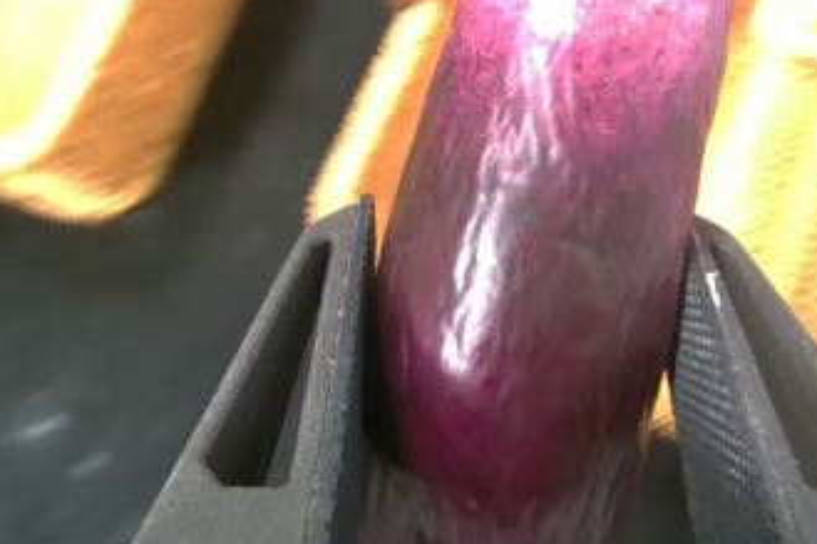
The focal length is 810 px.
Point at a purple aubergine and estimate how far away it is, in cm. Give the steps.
Location: (542, 214)
Opposite edges: (396, 201), (684, 255)
Size in pixels = √((684 - 396)² + (255 - 201)²) = 293 px
Real size ≈ 4.0 cm
Distance from the camera = focal length · real size / size in pixels = 810 · 4.0 / 293 = 11.1 cm
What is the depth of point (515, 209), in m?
0.101
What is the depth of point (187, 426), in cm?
30.2
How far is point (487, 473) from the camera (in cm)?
10.5
